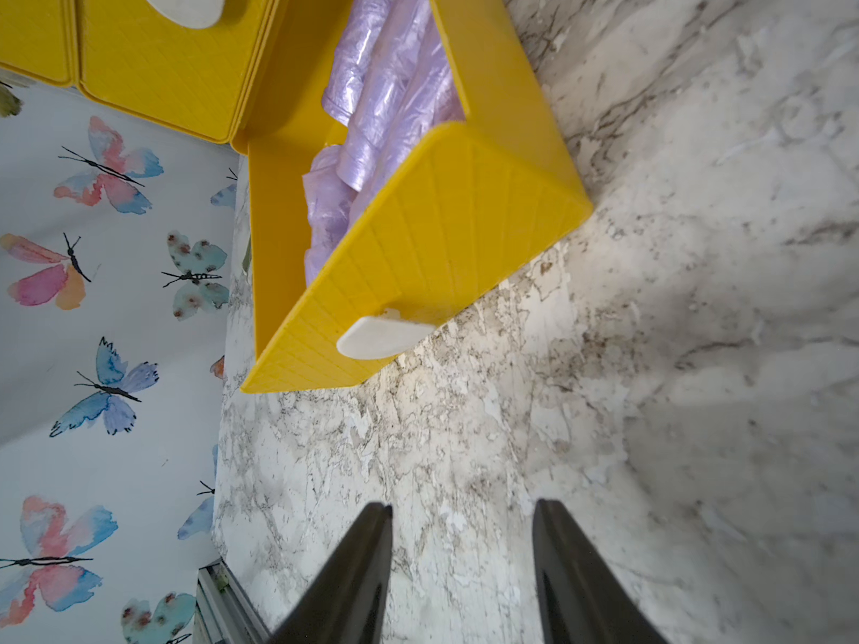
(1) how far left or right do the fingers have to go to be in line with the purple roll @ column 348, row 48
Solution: Something like 58 mm to the left.
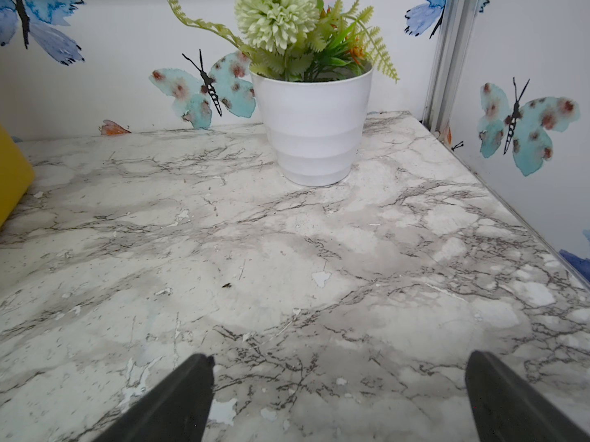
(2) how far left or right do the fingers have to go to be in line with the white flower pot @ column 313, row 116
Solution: Something like 21 mm to the left.
